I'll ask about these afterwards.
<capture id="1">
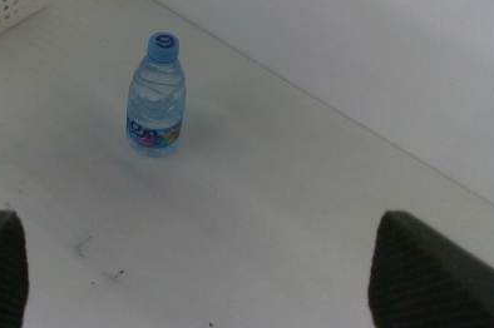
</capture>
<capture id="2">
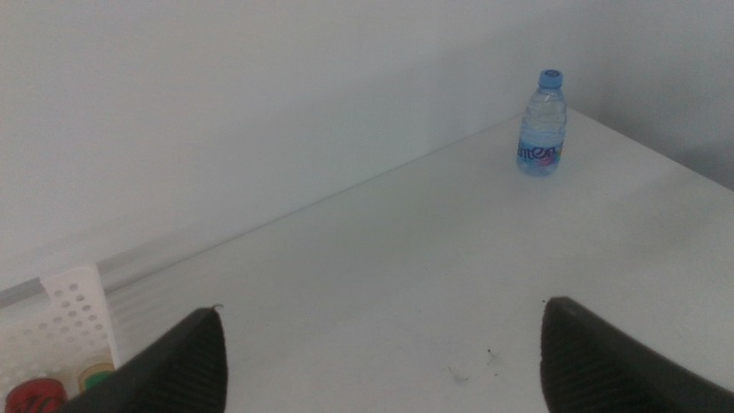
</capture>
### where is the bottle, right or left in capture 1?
Left

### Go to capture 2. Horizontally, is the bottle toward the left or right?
Right

